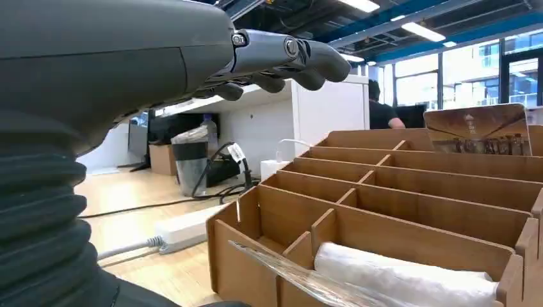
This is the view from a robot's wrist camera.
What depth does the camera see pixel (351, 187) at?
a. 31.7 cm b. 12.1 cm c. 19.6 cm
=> c. 19.6 cm
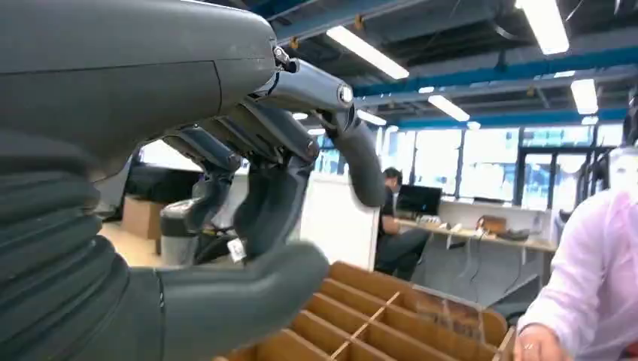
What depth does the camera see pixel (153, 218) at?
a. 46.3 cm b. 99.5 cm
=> b. 99.5 cm
